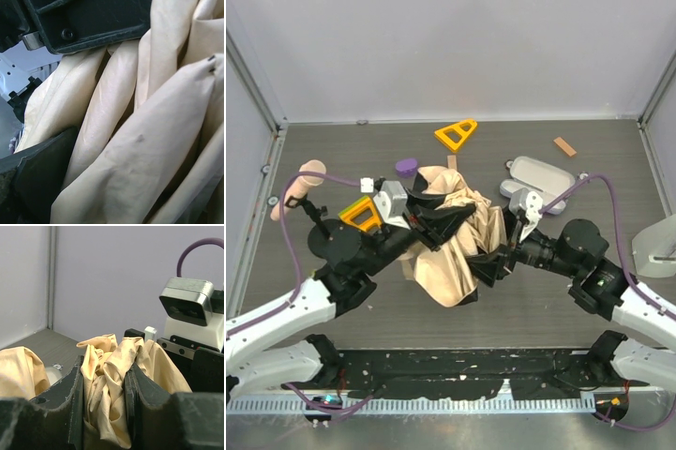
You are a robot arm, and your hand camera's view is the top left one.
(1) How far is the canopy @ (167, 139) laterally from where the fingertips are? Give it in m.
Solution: right 0.012m
